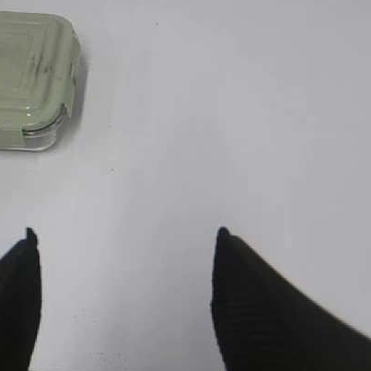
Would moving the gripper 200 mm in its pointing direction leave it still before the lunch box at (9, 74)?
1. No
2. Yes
2
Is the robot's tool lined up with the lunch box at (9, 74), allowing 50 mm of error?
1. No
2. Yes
1
